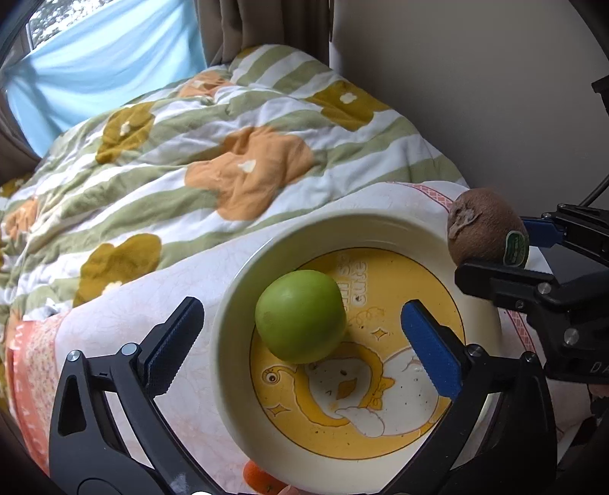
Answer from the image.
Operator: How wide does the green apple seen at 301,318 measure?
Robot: 4.6 centimeters
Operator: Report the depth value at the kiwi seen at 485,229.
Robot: 8.4 centimeters
